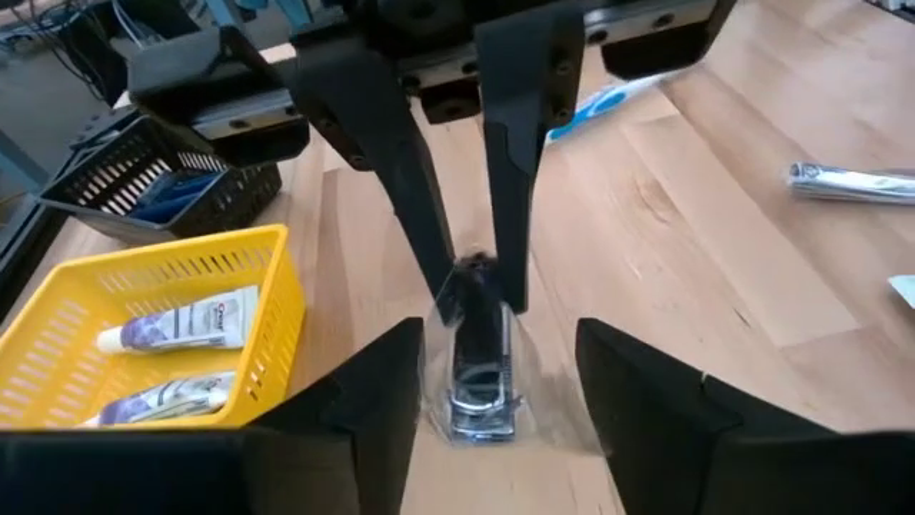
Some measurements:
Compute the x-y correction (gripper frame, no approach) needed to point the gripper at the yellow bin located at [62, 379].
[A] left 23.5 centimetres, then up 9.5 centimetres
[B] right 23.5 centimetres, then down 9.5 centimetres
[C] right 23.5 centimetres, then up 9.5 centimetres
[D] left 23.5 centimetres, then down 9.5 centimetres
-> D
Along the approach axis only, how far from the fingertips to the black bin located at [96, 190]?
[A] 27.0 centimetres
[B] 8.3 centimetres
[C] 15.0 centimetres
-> A
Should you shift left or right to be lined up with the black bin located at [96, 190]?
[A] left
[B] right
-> A
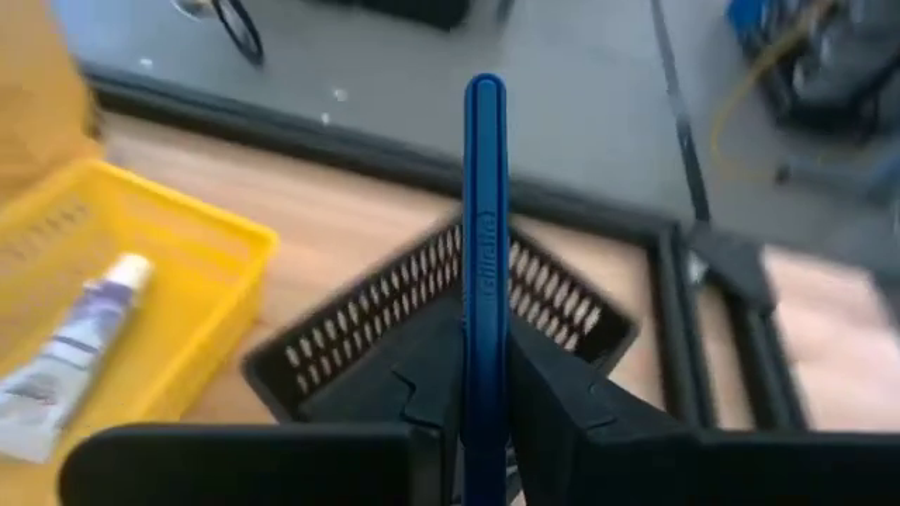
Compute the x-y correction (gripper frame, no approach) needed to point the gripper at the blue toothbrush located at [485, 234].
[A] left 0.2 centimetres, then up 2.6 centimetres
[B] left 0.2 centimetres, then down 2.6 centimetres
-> A
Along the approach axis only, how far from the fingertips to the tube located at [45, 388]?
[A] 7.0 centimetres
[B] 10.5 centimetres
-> A
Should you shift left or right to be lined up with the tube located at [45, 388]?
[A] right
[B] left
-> B
